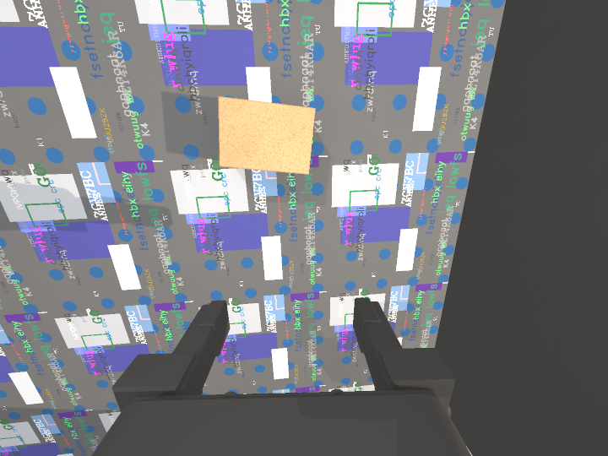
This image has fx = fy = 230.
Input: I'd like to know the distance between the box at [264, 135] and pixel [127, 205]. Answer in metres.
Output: 0.162 metres
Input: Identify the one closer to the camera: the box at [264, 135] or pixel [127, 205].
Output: The box at [264, 135]
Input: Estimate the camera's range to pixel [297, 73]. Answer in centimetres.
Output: 20.7 centimetres
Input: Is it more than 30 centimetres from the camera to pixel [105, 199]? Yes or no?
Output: No
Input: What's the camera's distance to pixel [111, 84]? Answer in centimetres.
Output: 19.7 centimetres
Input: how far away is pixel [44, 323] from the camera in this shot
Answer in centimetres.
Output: 26.3 centimetres
